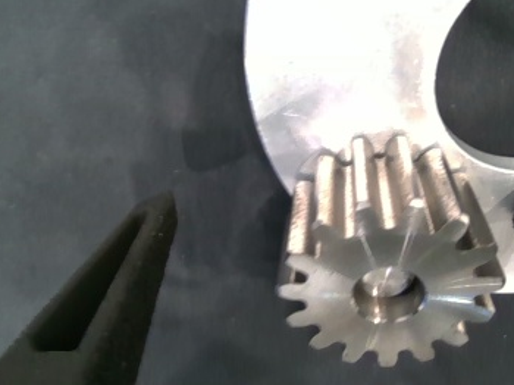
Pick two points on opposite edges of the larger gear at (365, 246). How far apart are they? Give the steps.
Actual size ≈ 4.6 cm
Edges: (289, 235), (499, 267)
Size in pixels = √((499 − 289)² + (267 − 235)²) = 212 px
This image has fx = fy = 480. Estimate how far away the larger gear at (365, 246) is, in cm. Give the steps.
Depth = focal length × actual size ÷ size in pixels = 480 × 4.6 ÷ 212 = 10.4 cm
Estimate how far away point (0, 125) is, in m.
0.134
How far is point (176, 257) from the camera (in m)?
0.159
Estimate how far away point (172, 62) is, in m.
0.119
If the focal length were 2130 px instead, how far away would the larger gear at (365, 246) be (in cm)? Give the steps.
Depth = focal length × actual size ÷ size in pixels = 2130 × 4.6 ÷ 212 = 46.2 cm
